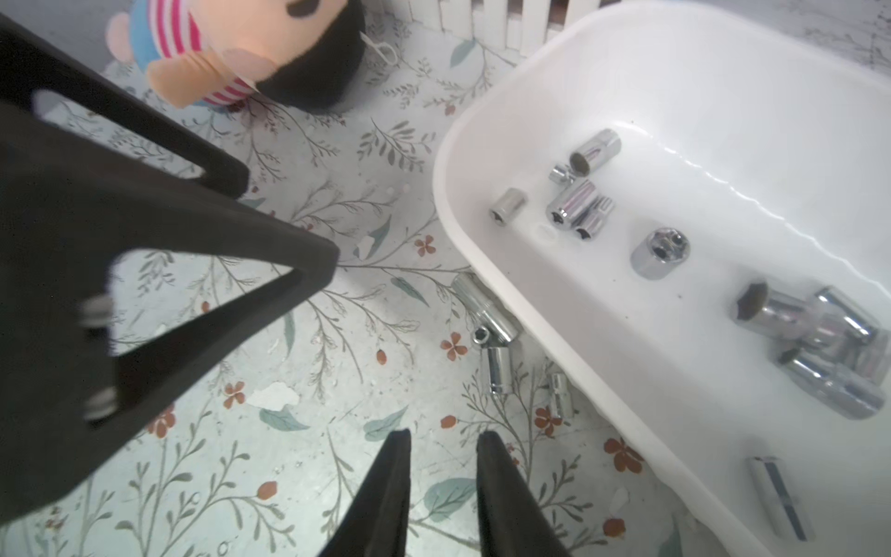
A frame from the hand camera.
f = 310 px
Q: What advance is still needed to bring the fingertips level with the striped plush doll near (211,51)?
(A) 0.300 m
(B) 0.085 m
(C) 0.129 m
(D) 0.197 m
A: (D) 0.197 m
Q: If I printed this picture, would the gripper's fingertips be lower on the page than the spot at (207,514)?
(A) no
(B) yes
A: (A) no
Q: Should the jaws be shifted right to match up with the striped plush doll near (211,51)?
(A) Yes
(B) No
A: (B) No
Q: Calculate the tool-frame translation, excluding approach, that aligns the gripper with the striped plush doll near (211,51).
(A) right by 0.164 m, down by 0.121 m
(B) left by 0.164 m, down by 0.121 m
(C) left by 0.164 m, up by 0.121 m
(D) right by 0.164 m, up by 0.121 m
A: (C) left by 0.164 m, up by 0.121 m
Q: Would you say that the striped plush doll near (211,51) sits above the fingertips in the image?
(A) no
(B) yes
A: (B) yes
